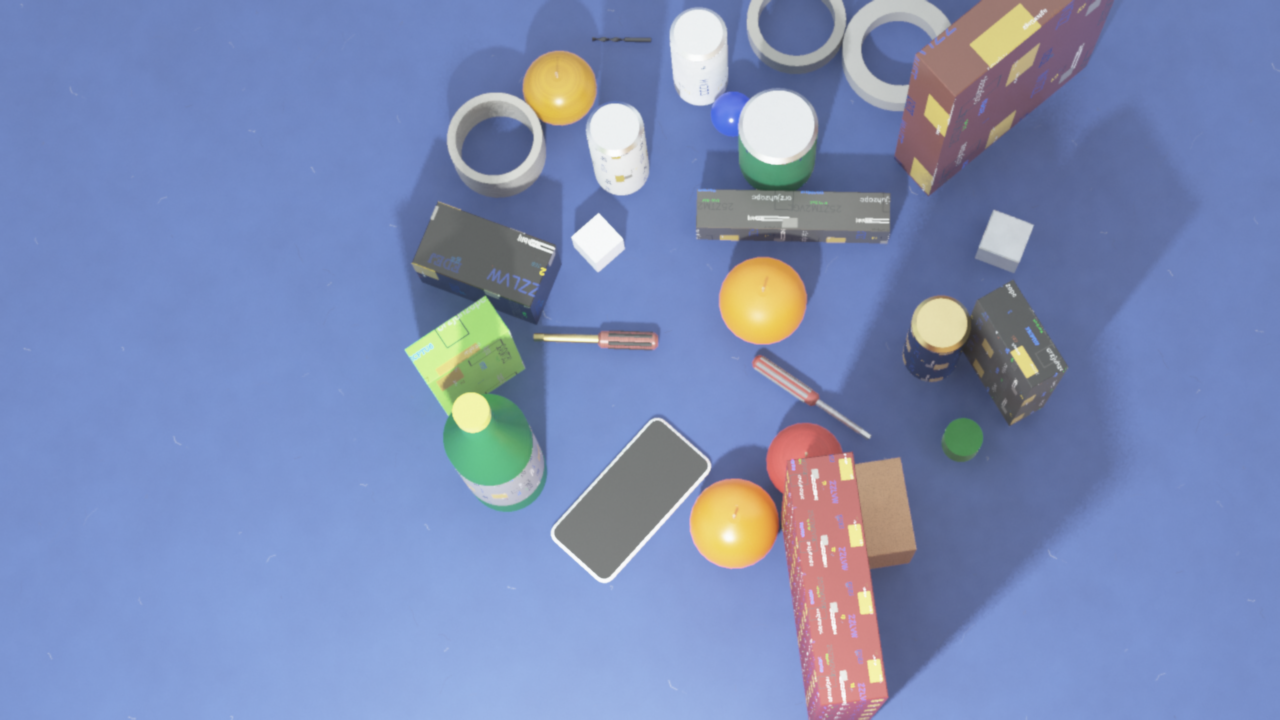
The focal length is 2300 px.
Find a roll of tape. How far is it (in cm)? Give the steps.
Pixel: (485, 111)
Endpoints: (480, 95), (513, 194)
Span in the image = sqrt((513 - 480)^2 + (194 - 95)^2) = 104 px
True span: about 10.1 cm
Distance from the camera = focal length * true span / span in the image = 2300 * 10.1 / 104 = 223.4 cm
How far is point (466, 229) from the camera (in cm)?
217.0
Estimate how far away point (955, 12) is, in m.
2.272
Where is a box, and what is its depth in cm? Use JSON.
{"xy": [832, 589], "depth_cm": 183.4}
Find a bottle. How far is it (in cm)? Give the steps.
Pixel: (495, 451)
Endpoints: (457, 469), (531, 432)
Span in the image = sqrt((531 - 457)^2 + (469 - 432)^2) = 83 px
True span: about 7.2 cm
Distance from the camera = focal length * true span / span in the image = 2300 * 7.2 / 83 = 199.5 cm
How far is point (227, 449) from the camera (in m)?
2.209
